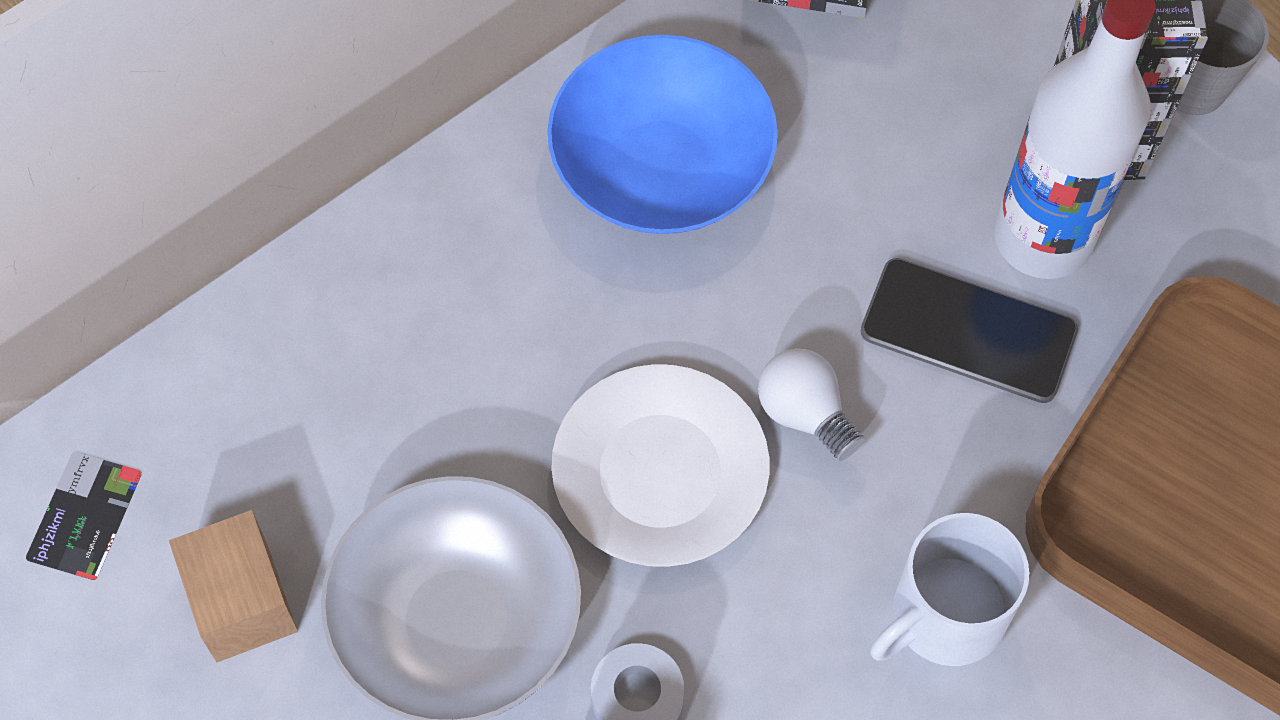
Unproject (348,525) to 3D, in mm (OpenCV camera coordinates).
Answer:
(-206, 117, 1474)

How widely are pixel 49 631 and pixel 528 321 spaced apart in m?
0.404

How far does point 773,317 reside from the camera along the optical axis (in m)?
1.545

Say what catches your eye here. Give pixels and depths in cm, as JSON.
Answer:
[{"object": "phone", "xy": [969, 330], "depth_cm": 153.2}, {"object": "bowl", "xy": [451, 599], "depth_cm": 144.7}]

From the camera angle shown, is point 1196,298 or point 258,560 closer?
point 258,560

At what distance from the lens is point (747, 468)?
1.480 m

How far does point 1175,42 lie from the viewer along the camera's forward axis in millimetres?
1424

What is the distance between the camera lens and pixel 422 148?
160.4 cm

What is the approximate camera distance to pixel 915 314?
153.7 cm

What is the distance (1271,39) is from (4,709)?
187.8 centimetres

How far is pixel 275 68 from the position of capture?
1.633m

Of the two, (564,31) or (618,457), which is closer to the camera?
(618,457)

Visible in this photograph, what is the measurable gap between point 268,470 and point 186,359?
11.0cm

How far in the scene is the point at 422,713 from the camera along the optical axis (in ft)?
4.552

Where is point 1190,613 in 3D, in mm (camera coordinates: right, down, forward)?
(382, 176, 1446)

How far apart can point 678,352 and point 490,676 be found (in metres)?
0.279

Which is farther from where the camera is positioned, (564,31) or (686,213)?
(564,31)

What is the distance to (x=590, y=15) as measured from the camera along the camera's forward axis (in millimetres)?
1912
